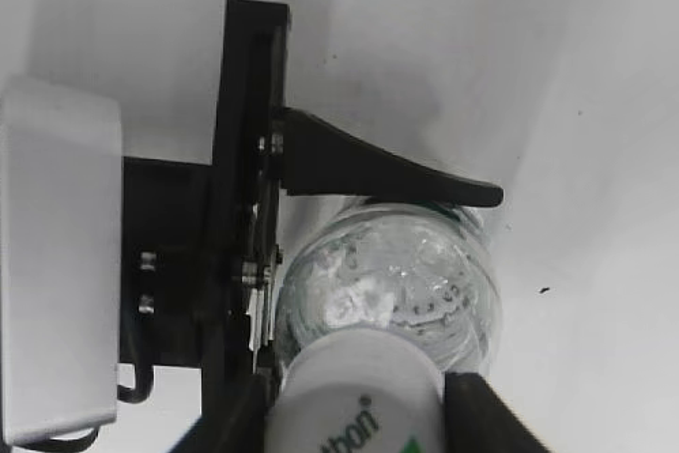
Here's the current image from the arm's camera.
Q1. What two moves in the plane perpendicular to the gripper's axis would put the TCP in line with the bottle located at (389, 305)? Answer in a sentence.
A1. The end effector points straight at the bottle located at (389, 305) after shifting 0.9 cm right and 0.1 cm up.

